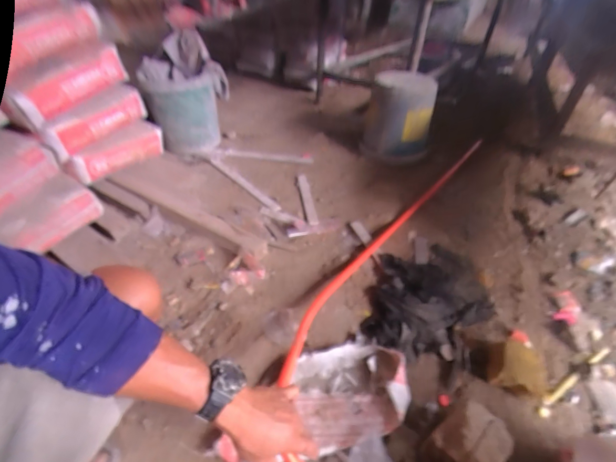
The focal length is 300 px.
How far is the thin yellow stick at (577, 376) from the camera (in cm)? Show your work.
Opposite edges: (543, 405), (607, 346)
Real span ≈ 20.6 cm
Apparent span = √((607 − 543)² + (405 − 346)²) = 87 px
Distance from the camera = focal length × real span / apparent span = 300 × 20.6 / 87 = 71.0 cm
